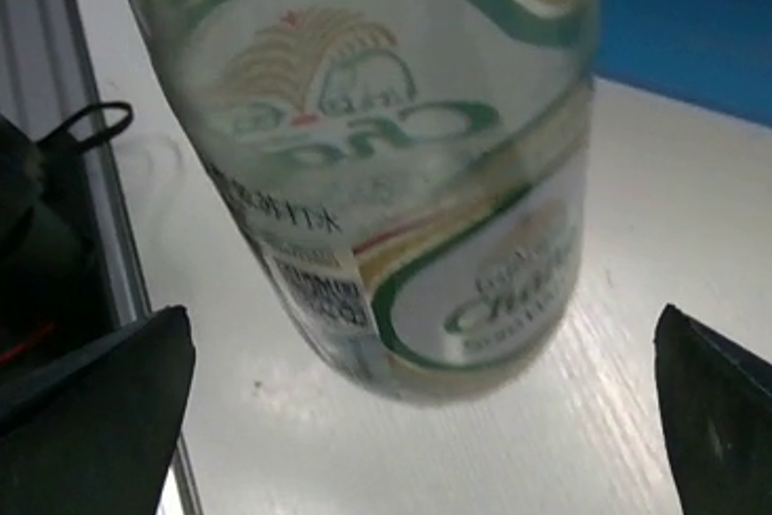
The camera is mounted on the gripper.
(1) Under 0.092 m from my fingertips to the soda bottle?
[A] No
[B] Yes
Solution: B
